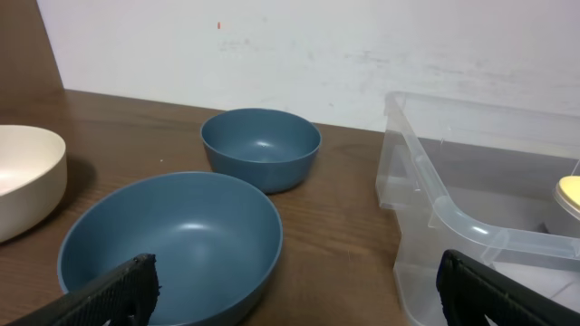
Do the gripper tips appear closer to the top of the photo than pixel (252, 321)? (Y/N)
Y
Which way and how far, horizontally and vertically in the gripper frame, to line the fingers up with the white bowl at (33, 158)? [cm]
31.2 cm to the left; 7.6 cm down
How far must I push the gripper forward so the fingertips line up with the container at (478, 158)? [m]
0.310 m
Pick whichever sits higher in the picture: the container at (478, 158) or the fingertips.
the container at (478, 158)
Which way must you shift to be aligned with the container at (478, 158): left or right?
right
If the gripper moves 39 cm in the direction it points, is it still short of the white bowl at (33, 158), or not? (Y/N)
N
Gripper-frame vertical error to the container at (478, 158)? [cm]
10.6 cm down
